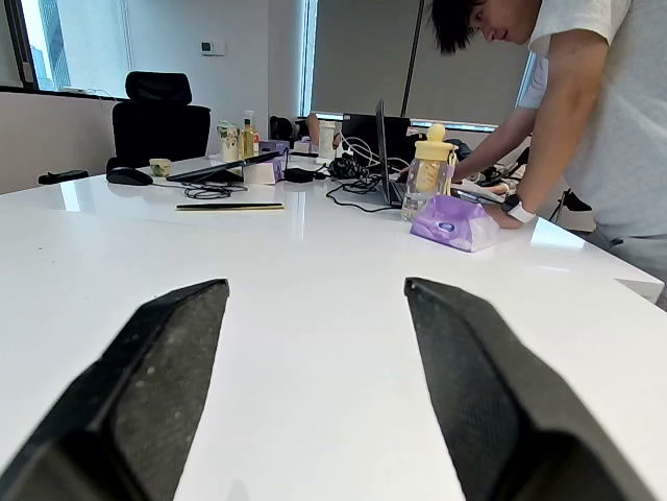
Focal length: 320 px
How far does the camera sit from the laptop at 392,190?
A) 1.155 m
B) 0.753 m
B

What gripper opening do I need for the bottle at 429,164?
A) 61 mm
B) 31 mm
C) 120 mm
A

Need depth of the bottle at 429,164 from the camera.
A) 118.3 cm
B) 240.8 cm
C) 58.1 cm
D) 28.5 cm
C

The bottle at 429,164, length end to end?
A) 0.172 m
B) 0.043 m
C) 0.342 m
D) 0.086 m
A

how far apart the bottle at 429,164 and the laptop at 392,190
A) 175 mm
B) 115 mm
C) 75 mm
A

